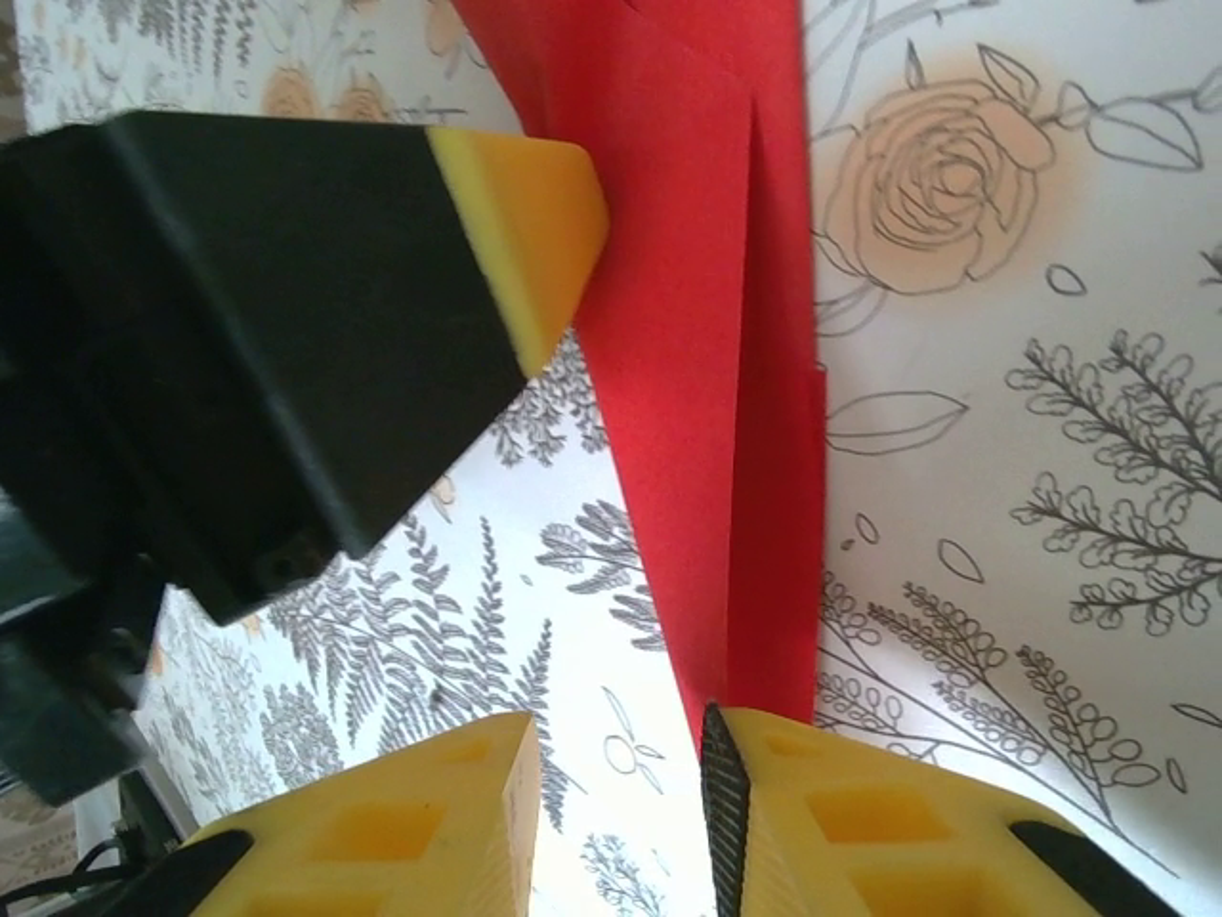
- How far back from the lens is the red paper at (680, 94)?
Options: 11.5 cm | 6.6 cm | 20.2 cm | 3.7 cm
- 11.5 cm
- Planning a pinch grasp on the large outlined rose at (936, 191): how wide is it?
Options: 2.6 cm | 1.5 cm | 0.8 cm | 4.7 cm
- 2.6 cm
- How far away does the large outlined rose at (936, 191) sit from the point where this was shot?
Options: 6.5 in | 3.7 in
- 3.7 in
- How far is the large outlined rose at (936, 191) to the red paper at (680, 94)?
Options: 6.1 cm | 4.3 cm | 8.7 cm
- 4.3 cm
